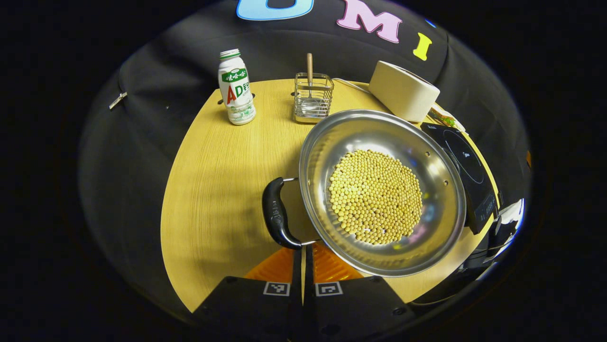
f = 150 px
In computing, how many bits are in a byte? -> Eight bits
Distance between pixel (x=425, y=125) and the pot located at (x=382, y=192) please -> That's roughly 0.272 m.
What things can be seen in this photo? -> There is a gripper, a metal pan of small round pieces, a white bottle, a wire basket, a pale box-like object, a flat black device and a wooden table.
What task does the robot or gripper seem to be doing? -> It seems to be holding or tilting a metal pan with small round yellowish pieces in it.
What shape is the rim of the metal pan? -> The rim of the pan is round.
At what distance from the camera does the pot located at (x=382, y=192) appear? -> About 0.223 m.
